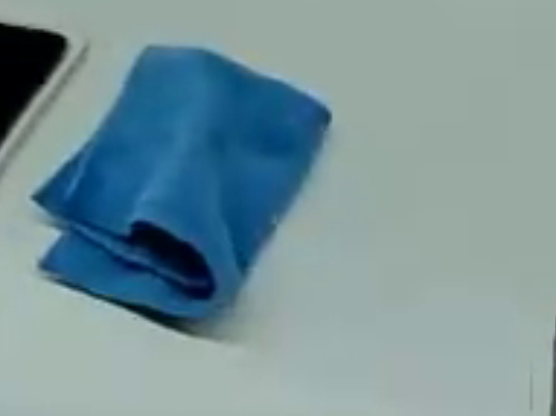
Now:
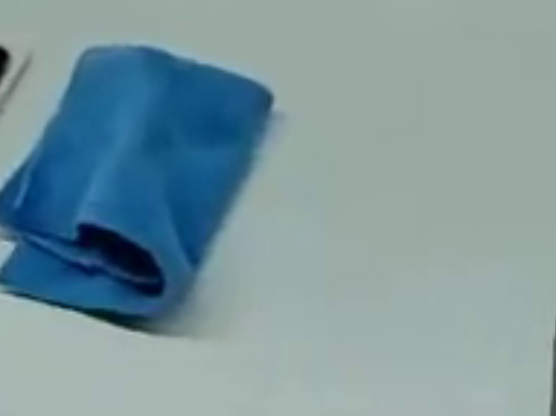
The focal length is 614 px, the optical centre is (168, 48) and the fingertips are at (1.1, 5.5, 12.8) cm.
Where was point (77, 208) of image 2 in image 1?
[132, 204]
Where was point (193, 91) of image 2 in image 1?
[253, 100]
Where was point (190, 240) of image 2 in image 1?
[242, 246]
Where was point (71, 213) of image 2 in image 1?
[125, 209]
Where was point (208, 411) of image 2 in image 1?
out of view
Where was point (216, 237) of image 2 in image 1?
[265, 245]
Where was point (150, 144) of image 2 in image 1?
[208, 148]
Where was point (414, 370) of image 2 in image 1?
[439, 393]
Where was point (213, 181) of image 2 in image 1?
[268, 191]
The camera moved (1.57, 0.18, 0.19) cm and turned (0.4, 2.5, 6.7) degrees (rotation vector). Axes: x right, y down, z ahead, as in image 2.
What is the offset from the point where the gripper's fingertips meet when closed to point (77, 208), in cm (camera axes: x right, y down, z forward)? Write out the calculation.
Match in image 1: (132, 204)
Lens distortion: small
Without the rotation = (132, 204) rotated by (-0.4, -2.5, -6.7) degrees = (124, 214)
Disparity in x = 124 - 77 = 47 px
Pixels from centre = 124 - 168 = -44 px
Depth = (focal length * move right - pixels from centre * move ahead) / disparity = (614 * 1.57 - (-44) * 0.19) / 47 = (963.98 - (-8.36)) / 47 = 972.34 / 47 = 20.7 cm
Right of the camera ~ -3.2 cm
Down from the camera ~ 5.6 cm
Offset = (right, down, depth) - fingertips = (-3.2, 5.6, 20.7) - (1.1, 5.5, 12.8) = (-4.3, 0.1, 7.9) cm
Is that point where the fingertips would close? no
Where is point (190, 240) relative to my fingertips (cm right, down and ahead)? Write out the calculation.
Match in image 1: (242, 246)
Lens distortion: too large to triangulate
Estimated depth ~ 19.8 cm
Right of the camera ~ 0.7 cm
Down from the camera ~ 6.4 cm
Offset = (right, down, depth) - fingertips = (0.7, 6.4, 19.8) - (1.1, 5.5, 12.8) = (-0.4, 0.9, 7.0) cm
Is that point where the fingertips would close? no
